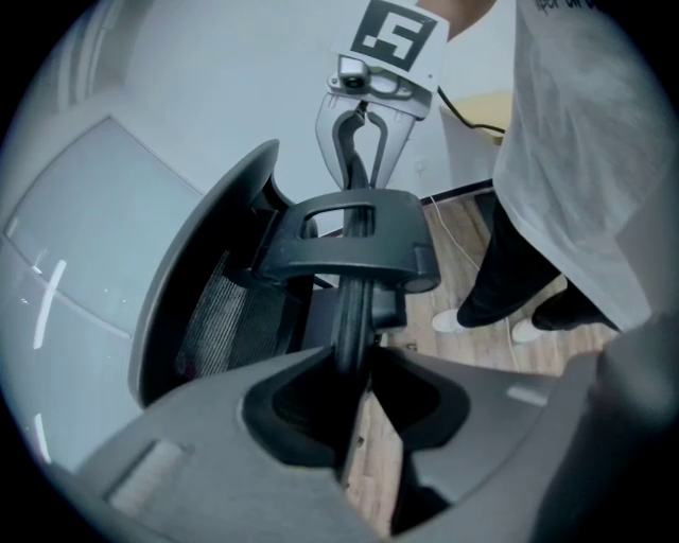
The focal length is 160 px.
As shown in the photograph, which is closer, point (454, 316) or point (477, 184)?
point (454, 316)

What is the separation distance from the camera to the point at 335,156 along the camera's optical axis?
158mm

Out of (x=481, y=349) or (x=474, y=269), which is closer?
(x=481, y=349)

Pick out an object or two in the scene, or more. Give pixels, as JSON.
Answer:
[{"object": "headrest bracket", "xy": [350, 240]}]

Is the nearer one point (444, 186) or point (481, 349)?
point (481, 349)

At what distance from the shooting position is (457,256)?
3.357ft

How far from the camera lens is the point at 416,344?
94.6cm

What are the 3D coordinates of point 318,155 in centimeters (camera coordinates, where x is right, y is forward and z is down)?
(-17.6, 105.8, -87.7)

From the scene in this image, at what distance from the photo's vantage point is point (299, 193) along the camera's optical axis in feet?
4.43

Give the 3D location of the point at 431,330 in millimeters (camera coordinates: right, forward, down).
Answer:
(583, 933, 393)

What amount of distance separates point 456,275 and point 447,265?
10.0 centimetres

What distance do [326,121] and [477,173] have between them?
5.300 feet

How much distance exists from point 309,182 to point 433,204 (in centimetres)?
113.8

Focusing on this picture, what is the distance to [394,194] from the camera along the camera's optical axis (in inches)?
4.76

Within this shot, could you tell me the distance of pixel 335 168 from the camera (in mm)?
167

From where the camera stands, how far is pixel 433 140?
869 millimetres

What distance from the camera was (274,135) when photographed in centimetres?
90.9

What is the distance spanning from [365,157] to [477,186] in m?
1.06
